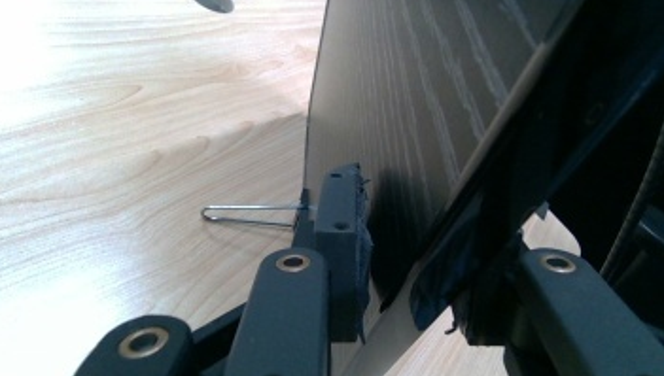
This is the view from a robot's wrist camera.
Checking the point at (262,189) against the point at (449,197), the farther from the camera turns out to be the point at (262,189).
The table at (99,157) appears at a camera distance of twenty-eight centimetres.
From the lens, the point at (254,31) is about forty-six centimetres away.
In the depth comparison of the point at (29,14) and the point at (354,354), the closer one is the point at (354,354).
